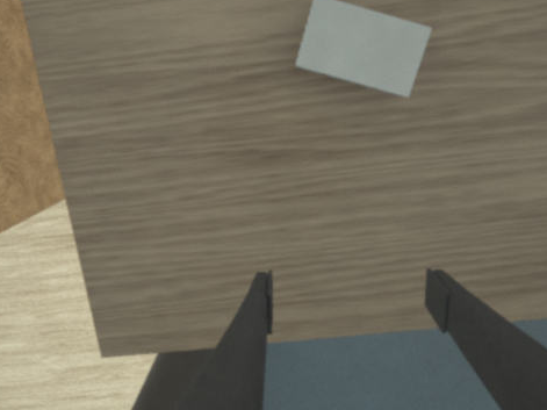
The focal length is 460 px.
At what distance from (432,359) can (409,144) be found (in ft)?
2.14

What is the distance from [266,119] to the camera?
0.890 feet

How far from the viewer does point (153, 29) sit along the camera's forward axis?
26.0 cm

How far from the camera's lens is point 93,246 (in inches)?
11.60

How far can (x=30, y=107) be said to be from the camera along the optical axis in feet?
2.77

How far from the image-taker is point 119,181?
0.929ft

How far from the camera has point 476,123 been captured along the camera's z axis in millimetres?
269

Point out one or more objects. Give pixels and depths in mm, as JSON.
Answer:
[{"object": "block", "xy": [362, 47], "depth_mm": 239}]

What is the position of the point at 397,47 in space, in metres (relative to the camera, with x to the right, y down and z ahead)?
(0.064, -0.082, 0.238)

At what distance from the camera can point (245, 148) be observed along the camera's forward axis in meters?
0.28

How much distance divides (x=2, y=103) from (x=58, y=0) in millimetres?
604

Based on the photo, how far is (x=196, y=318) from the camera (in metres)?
0.31

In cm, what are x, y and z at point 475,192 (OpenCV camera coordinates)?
(12.2, -0.8, 27.9)

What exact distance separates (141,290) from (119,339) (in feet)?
0.13

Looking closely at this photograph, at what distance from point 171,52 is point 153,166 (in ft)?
0.22
